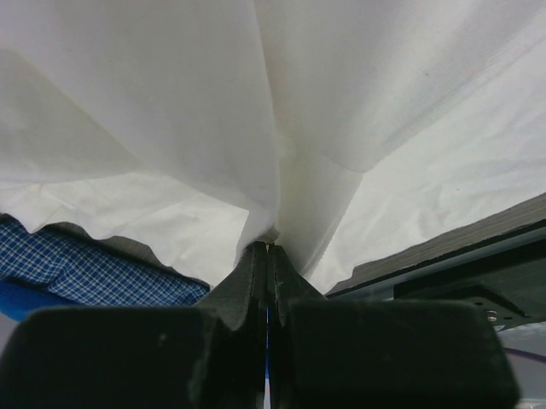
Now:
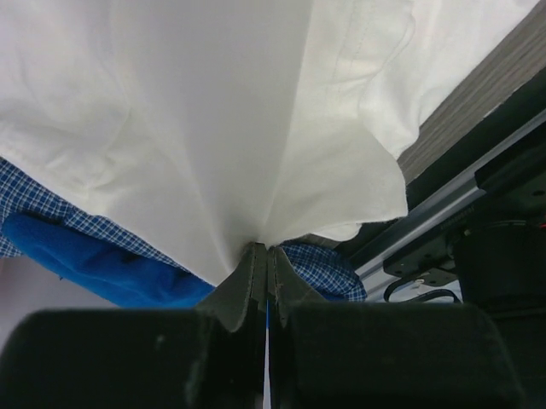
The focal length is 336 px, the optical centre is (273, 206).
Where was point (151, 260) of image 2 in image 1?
hidden
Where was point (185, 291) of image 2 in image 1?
hidden
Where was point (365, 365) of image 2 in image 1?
on the gripper
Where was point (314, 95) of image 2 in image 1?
hidden
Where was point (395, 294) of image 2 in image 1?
hidden
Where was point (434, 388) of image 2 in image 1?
on the gripper
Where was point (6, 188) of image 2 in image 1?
out of view
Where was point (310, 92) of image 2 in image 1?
hidden
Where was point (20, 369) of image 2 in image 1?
on the gripper
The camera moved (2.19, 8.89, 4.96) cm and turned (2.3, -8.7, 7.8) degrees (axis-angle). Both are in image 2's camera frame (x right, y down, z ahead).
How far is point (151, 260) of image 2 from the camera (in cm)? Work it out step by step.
Match in image 1: hidden, so can't triangulate
Depth ≈ 26.8 cm
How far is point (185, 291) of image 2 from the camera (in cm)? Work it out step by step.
Match in image 1: hidden, so can't triangulate
Depth ≈ 27.8 cm
